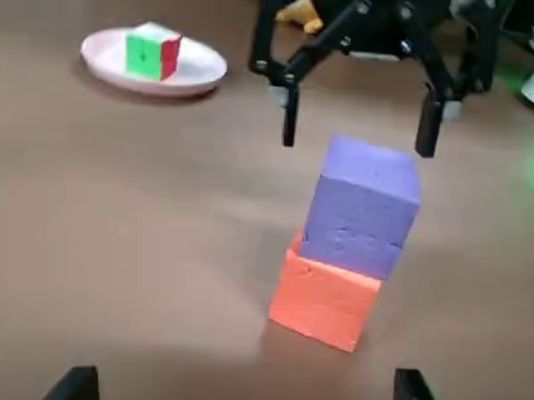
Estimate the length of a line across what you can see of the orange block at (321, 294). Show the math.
True size ≈ 6.0 cm
Edges: (281, 276), (367, 315)
Size in pixels = √((367 - 281)² + (315 - 276)²) = 94 px
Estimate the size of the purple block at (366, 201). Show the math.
True size ≈ 8.2 cm
Edges: (347, 268), (382, 147)
Size in pixels = √((382 - 347)² + (268 - 147)²) = 126 px
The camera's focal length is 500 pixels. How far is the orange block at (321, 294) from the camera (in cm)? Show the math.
Depth = focal length × true size / size in pixels = 500 × 6.0 / 94 = 31.9 cm
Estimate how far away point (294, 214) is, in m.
0.462
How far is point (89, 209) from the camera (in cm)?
40.5
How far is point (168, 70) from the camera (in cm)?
62.9
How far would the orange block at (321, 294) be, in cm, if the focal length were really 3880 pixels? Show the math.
Depth = focal length × true size / size in pixels = 3880 × 6.0 / 94 = 247.7 cm
